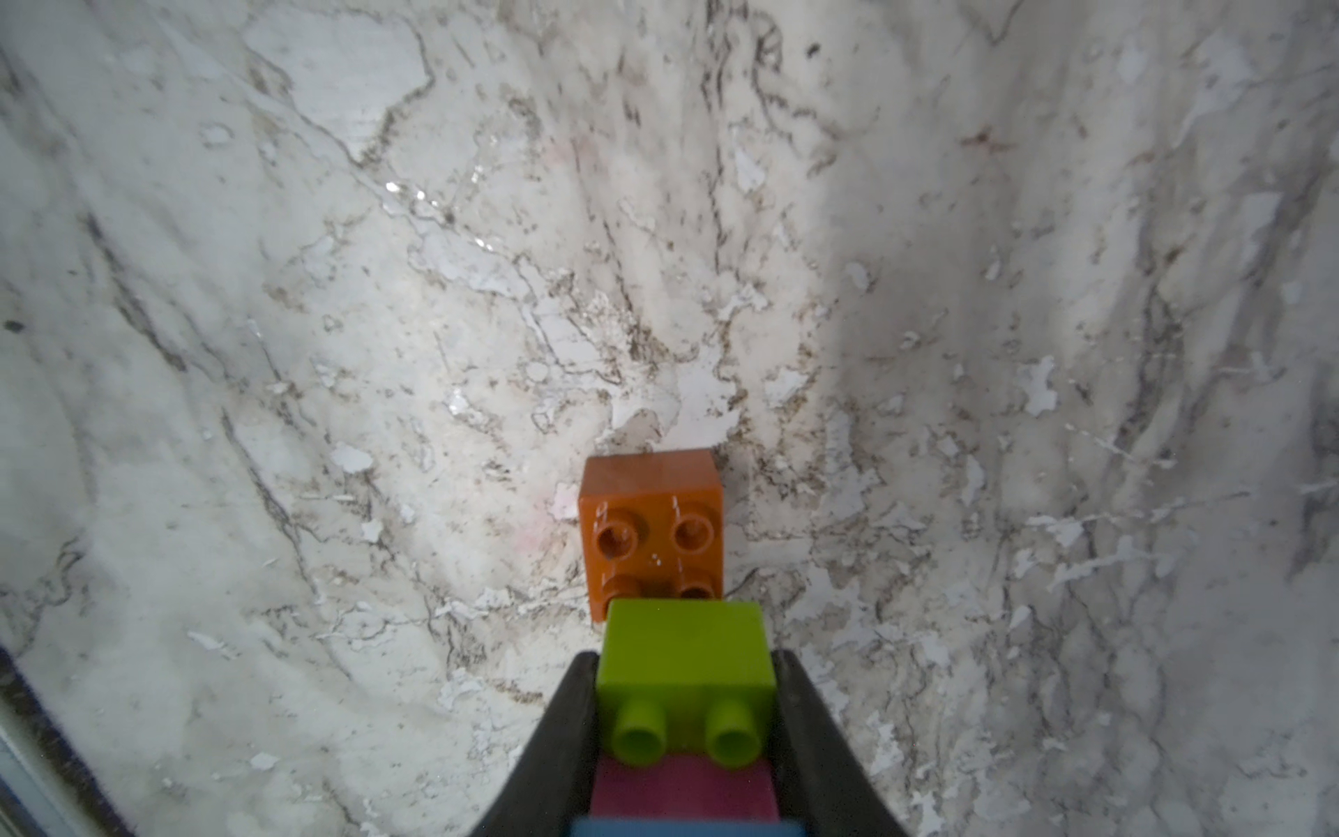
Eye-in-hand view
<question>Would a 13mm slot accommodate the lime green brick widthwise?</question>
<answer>no</answer>
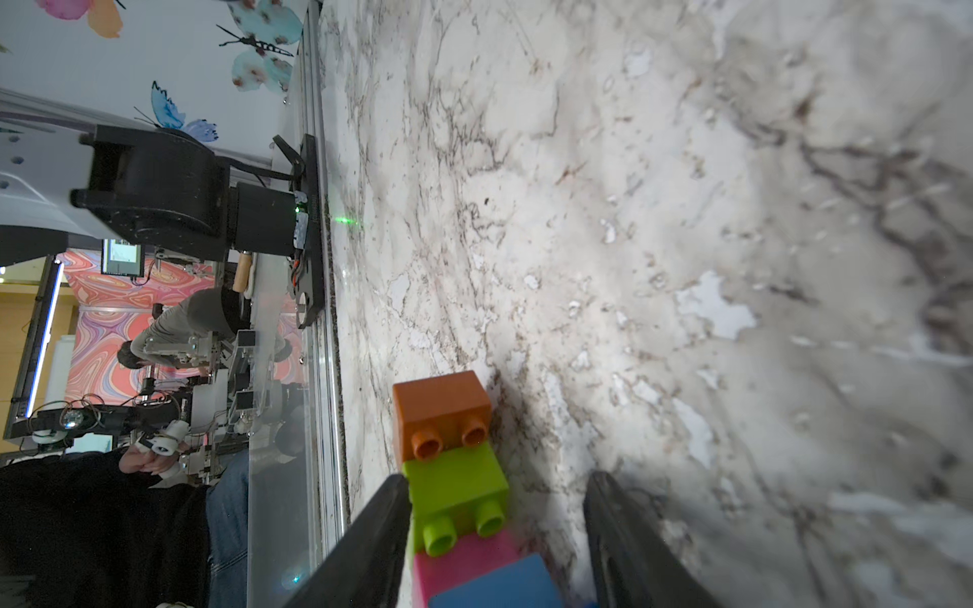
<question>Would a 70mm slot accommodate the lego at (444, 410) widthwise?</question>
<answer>yes</answer>
